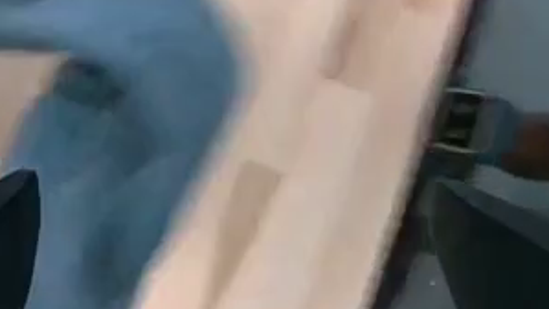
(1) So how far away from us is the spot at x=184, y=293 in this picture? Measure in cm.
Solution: approx. 39.3 cm
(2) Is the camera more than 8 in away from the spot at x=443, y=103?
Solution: yes
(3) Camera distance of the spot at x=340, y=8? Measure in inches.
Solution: approx. 16.4 in
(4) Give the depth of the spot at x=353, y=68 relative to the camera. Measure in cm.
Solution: approx. 42.8 cm
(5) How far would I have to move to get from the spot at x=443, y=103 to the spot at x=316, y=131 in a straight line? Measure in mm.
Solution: approx. 99 mm
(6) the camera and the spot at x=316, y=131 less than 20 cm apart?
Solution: no
